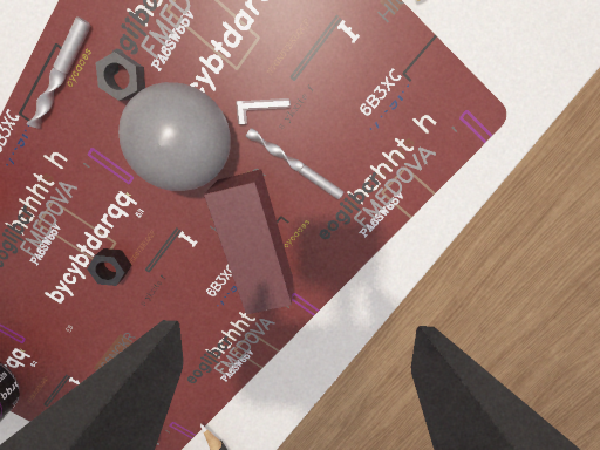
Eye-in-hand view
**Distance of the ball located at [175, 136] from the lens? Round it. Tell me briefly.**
The ball located at [175, 136] lies at roughly 20 centimetres from the camera.

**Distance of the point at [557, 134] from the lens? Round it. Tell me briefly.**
The point at [557, 134] lies at roughly 96 centimetres from the camera.

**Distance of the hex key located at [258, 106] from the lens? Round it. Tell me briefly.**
The hex key located at [258, 106] lies at roughly 25 centimetres from the camera.

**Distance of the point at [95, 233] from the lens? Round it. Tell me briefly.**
The point at [95, 233] lies at roughly 29 centimetres from the camera.

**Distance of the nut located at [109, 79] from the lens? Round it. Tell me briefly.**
The nut located at [109, 79] lies at roughly 24 centimetres from the camera.

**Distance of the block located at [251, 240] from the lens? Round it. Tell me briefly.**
The block located at [251, 240] lies at roughly 25 centimetres from the camera.

